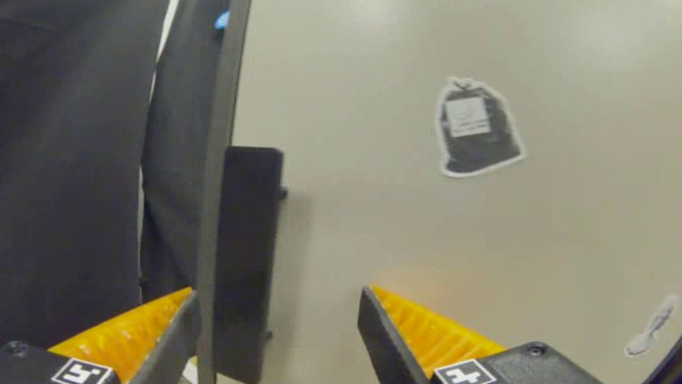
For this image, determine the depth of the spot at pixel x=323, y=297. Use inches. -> 6.6 inches.
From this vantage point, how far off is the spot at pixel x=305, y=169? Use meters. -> 0.172 meters.
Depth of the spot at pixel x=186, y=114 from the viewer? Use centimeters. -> 90.4 centimeters.
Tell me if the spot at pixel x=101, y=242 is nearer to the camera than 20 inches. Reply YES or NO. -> NO.
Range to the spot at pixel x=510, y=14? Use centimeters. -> 13.9 centimeters.
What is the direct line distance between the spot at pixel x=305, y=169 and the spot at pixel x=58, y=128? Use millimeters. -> 856 millimeters.
